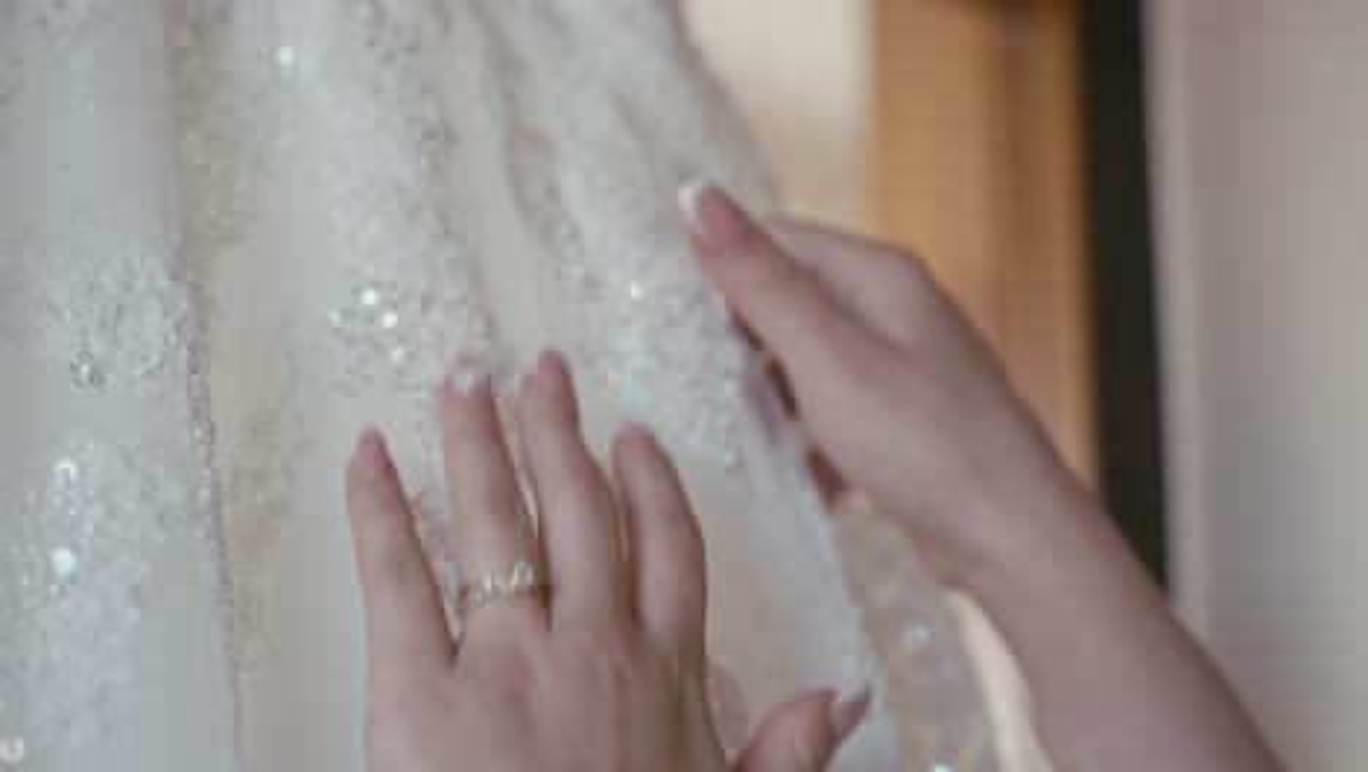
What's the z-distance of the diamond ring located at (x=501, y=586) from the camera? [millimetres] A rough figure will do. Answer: 622 mm
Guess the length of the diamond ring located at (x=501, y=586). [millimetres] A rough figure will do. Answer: 19 mm
